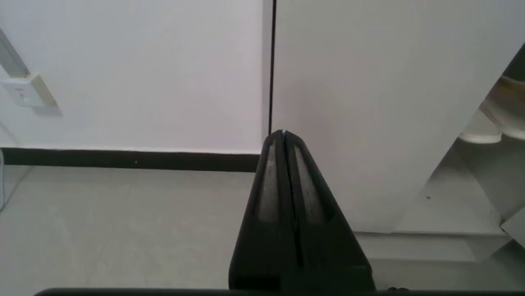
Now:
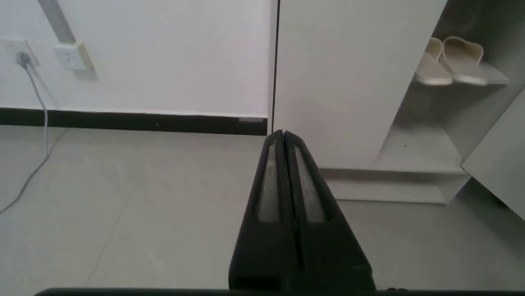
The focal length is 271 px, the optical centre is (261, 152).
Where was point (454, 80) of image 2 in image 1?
[503, 135]
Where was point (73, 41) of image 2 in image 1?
[26, 74]
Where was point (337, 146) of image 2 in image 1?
[349, 213]
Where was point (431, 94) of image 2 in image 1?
hidden
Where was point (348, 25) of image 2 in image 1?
[372, 81]
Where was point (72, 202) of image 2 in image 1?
[28, 268]
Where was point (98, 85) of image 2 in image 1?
[62, 121]
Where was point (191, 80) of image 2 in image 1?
[172, 116]
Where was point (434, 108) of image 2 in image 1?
[460, 146]
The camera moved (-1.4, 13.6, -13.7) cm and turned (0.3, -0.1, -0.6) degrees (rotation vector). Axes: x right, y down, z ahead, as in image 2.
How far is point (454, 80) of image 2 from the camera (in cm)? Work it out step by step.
Match in image 1: (503, 135)
Lens distortion: small
Without the rotation = (503, 135) rotated by (-0.3, 0.1, 0.6) degrees = (504, 139)
Parallax in y = 139 - 80 = 59 px
Pixels from centre = 139 - 152 = -13 px
Depth = (focal length * move down - pixels from centre * move ahead) / parallax = (271 * 13.6 - (-13) * (-13.7)) / 59 = (3685.6 - 178.1) / 59 = 3507.5 / 59 = 59.4 cm
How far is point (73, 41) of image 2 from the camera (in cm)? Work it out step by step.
Match in image 1: (26, 74)
Lens distortion: small
Without the rotation = (26, 74) rotated by (-0.3, 0.1, 0.6) degrees = (28, 73)
Parallax in x = 28 - 73 = -45 px
Pixels from centre = 28 - 261 = -233 px
Depth = (focal length * move right - pixels from centre * move ahead) / parallax = (271 * (-1.4) - (-233) * (-13.7)) / (-45) = (-379.4 - 3192.1) / (-45) = -3571.5 / (-45) = 79.4 cm
